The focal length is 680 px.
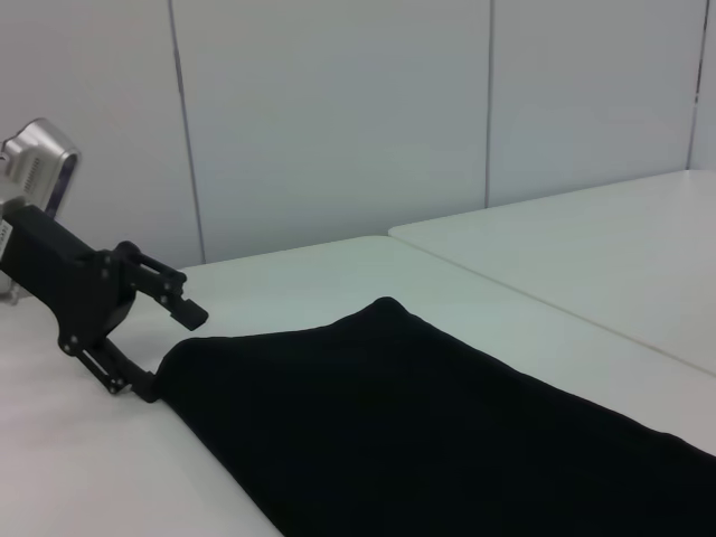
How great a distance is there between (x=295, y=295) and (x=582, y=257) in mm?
307

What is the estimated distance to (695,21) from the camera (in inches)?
40.49

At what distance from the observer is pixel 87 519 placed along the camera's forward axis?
0.355 metres

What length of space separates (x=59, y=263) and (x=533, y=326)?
0.360 m

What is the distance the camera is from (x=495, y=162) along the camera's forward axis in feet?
3.129

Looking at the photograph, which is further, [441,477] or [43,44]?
[43,44]

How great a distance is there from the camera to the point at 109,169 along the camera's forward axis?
0.753 m

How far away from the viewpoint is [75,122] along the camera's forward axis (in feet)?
2.378

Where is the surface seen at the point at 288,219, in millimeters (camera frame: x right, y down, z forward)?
(-97, -63, 853)

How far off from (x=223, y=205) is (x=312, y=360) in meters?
0.372

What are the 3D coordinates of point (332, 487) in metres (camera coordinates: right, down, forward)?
(-0.017, 0.116, 0.362)

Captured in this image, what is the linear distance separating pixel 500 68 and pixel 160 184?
1.536 feet

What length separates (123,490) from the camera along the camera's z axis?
37.7cm

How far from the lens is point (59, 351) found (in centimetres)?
55.7

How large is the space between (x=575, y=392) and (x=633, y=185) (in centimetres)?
68.1

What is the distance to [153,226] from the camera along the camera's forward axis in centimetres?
79.1

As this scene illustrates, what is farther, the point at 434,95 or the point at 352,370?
the point at 434,95

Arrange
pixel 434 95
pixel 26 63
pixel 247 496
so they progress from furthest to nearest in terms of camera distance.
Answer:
1. pixel 434 95
2. pixel 26 63
3. pixel 247 496

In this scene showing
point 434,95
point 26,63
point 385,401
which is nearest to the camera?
point 385,401

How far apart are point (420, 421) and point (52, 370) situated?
11.61 inches

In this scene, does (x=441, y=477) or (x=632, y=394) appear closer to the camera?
(x=441, y=477)

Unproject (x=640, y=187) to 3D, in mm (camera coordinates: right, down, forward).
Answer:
(412, -123, 1022)

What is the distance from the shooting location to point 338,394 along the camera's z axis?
0.451m
